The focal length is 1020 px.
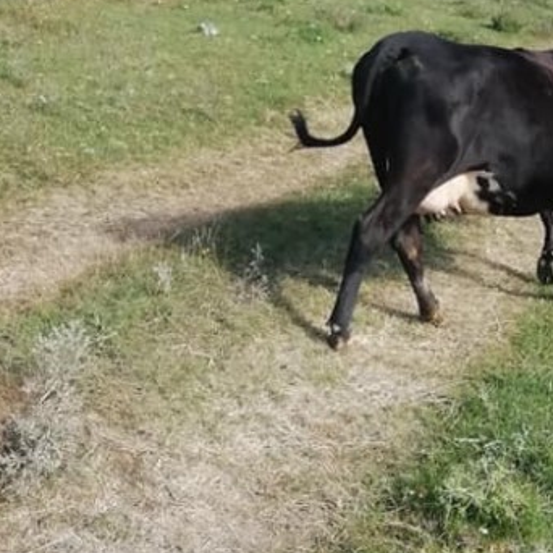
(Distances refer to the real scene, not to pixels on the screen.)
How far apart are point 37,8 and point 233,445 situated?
8534 millimetres

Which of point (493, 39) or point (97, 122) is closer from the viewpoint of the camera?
point (97, 122)

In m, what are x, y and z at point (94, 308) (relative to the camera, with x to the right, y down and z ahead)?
(-0.99, 0.17, 5.56)

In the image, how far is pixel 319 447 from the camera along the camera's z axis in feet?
15.1

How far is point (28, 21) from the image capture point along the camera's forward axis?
445 inches

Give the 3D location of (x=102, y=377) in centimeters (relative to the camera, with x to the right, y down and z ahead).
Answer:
(-84, 48, 492)

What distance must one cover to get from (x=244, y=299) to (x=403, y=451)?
5.20ft

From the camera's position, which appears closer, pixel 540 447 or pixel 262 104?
pixel 540 447

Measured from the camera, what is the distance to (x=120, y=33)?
11228mm

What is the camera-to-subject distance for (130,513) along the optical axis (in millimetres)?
4125

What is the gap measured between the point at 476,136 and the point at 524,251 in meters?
1.80

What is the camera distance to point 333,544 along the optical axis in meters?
3.99

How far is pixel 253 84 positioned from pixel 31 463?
254 inches

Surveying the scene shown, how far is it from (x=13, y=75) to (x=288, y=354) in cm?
521

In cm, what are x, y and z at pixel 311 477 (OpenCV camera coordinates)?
(15, 85, 438)

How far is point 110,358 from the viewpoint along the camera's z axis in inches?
201

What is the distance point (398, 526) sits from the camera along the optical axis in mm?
4045

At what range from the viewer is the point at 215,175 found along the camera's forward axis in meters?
7.99

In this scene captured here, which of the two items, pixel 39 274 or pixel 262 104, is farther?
pixel 262 104

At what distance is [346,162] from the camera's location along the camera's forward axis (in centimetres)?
858

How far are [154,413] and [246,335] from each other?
0.88 metres

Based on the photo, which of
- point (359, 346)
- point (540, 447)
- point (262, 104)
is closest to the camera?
point (540, 447)

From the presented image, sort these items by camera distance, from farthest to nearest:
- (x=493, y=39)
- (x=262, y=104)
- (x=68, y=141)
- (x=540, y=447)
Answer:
1. (x=493, y=39)
2. (x=262, y=104)
3. (x=68, y=141)
4. (x=540, y=447)
